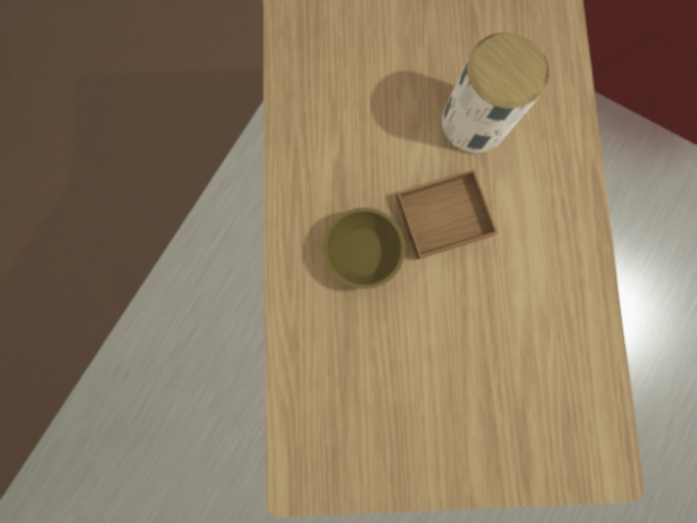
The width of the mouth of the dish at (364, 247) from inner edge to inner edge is 76 millimeters.
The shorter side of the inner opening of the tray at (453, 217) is 69 millimeters.
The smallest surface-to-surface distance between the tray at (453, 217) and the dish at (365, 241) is 13 millimeters.
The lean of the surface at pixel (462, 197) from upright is 90°.
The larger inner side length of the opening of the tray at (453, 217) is 83 millimeters.
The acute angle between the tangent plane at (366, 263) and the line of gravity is 90°.
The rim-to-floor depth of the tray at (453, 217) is 14 millimeters.
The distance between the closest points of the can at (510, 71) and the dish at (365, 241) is 116 millimeters.
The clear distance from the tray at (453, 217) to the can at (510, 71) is 24 millimeters.
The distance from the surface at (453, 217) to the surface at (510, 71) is 154 millimeters.
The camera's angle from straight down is 9°.
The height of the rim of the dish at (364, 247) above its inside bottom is 25 millimeters.
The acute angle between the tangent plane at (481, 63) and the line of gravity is 90°.
